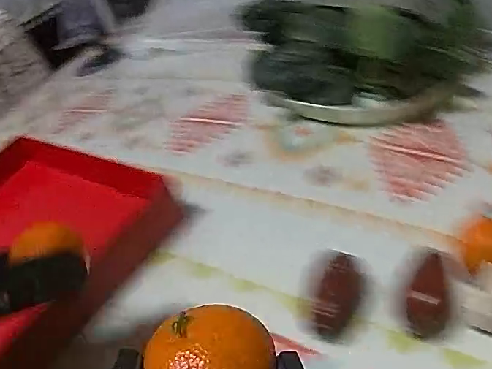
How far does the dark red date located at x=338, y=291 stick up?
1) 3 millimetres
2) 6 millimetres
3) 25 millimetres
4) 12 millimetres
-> 3)
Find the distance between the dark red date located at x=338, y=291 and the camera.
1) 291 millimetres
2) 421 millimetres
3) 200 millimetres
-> 3)
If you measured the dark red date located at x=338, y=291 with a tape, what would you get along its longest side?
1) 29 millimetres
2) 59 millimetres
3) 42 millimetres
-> 3)
